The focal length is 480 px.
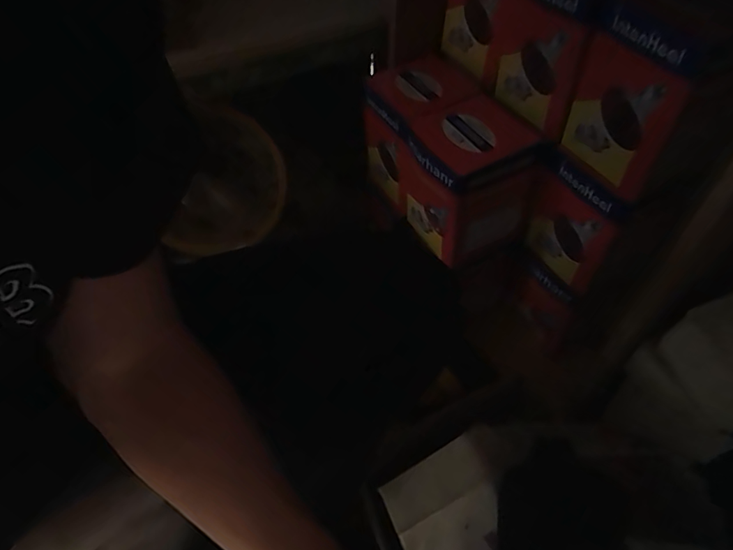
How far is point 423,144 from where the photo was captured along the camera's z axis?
0.564 metres

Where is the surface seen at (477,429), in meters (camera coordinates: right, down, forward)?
(0.114, 0.157, 0.483)

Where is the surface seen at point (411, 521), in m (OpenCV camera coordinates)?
(0.048, 0.252, 0.490)

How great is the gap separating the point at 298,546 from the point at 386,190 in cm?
51.7

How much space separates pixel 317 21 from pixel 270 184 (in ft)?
0.915

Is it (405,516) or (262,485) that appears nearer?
(262,485)

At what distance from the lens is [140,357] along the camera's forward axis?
0.324 m

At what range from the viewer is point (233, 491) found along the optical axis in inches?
13.87

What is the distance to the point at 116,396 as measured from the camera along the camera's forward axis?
32.6 cm

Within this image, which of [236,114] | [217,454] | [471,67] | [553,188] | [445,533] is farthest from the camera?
[236,114]

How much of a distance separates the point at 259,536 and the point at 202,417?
0.097 meters

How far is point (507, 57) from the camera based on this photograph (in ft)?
1.861

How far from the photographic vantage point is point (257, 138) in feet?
2.395

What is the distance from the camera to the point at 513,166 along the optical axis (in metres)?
0.551

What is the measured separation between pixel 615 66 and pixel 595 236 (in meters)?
0.197

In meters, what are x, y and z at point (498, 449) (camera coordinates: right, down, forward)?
(0.132, 0.173, 0.470)

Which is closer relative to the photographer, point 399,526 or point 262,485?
point 262,485

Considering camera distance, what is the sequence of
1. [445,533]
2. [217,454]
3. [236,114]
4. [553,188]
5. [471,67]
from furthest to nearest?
1. [236,114]
2. [471,67]
3. [553,188]
4. [445,533]
5. [217,454]

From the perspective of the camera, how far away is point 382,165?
0.723 meters

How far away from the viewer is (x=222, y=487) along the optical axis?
35.1 cm

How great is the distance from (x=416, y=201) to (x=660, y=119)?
303 mm

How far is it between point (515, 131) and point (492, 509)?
0.418m

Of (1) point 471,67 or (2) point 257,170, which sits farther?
(2) point 257,170
